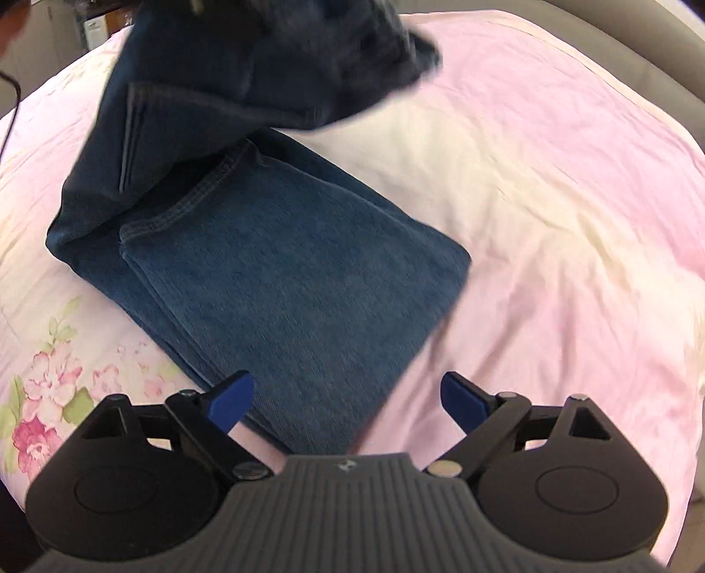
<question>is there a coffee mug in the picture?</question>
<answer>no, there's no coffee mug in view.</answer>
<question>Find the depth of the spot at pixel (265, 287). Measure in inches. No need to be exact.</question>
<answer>10 inches.</answer>
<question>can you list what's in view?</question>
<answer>there's folded blue denim, a pink and white floral bed cover on a bed, and a black gripper with blue tips.</answer>
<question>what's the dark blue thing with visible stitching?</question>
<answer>it looks like a folded piece of denim clothing.</answer>
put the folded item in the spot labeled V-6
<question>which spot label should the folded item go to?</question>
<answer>V-6</answer>
